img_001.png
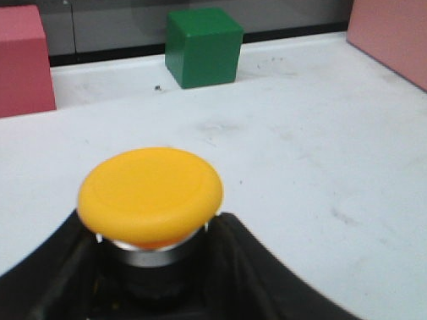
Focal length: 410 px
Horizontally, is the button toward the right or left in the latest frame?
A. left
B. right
A. left
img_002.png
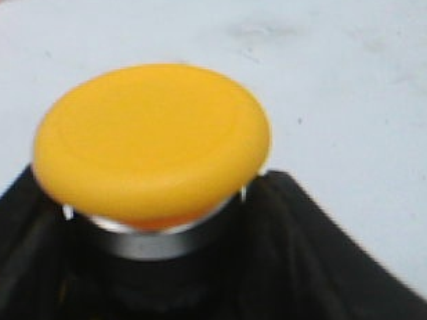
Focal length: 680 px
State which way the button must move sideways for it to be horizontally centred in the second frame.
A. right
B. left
A. right
